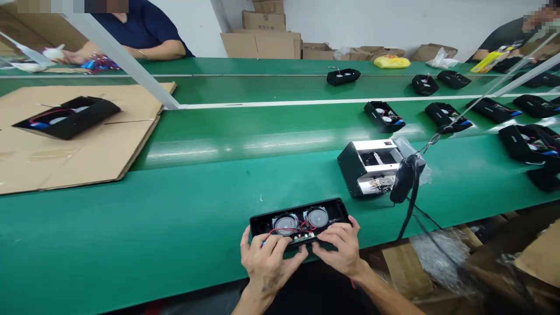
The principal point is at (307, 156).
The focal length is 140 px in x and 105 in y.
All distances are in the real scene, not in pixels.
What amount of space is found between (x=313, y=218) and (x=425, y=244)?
32.59 inches

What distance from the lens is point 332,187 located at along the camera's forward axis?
439 mm

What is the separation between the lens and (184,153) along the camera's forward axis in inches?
19.50

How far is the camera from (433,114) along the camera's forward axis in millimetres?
725

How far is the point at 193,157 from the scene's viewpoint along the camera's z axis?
48.5 cm

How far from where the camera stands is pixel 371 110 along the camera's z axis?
0.661m

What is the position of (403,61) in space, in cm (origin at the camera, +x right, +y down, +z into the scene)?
(75.8, -100.2, 108.7)

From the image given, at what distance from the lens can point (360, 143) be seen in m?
0.379

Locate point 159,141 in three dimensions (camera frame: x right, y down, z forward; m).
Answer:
(-0.573, -0.082, 0.531)

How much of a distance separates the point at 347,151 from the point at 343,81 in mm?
803

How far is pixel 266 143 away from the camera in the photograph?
21.57 inches

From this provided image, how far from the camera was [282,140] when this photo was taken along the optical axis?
1.836 feet

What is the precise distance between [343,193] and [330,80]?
3.038ft

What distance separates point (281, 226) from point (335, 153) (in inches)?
14.01

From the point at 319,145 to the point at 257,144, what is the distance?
0.248 meters

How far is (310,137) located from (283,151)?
0.143 m

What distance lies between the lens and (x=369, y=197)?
1.400 feet

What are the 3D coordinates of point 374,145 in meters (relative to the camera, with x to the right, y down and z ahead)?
(0.185, -0.041, 0.379)
